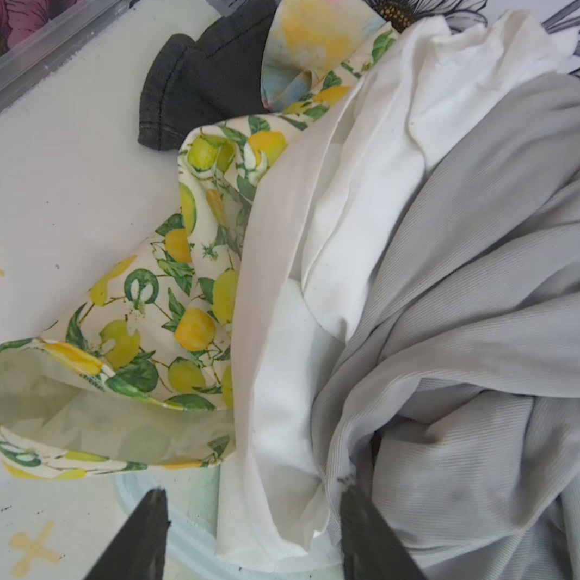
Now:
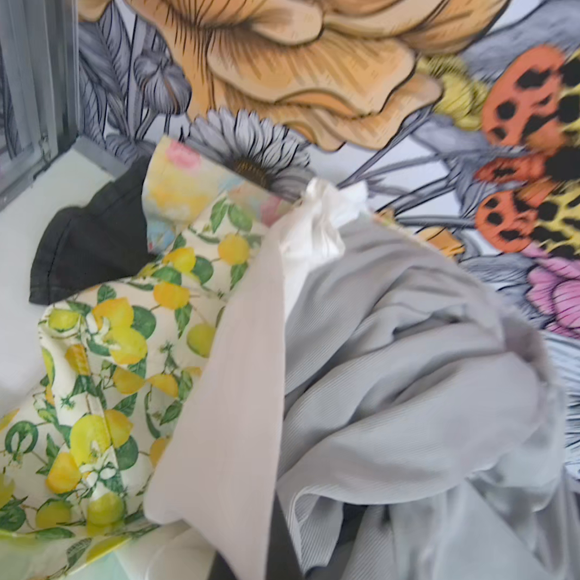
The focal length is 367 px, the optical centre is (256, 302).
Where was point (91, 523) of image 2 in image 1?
[226, 391]
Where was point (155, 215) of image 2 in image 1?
[279, 61]
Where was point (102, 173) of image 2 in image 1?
[210, 9]
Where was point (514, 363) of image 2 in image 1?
out of view
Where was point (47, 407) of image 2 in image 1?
[167, 259]
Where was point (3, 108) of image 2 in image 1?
out of view
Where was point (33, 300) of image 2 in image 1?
[143, 139]
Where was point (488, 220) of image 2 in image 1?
out of view
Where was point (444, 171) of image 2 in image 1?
out of view
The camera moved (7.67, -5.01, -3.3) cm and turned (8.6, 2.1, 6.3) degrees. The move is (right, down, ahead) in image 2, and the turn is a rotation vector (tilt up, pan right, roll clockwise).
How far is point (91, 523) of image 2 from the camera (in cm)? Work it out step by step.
In image 1: (226, 391)
Lens distortion: small, but non-square pixels can throw off triangulation
Estimated depth ≈ 21.0 cm
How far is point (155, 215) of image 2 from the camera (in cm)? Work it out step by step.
In image 1: (279, 61)
Lens distortion: small, but non-square pixels can throw off triangulation
Estimated depth ≈ 31.4 cm
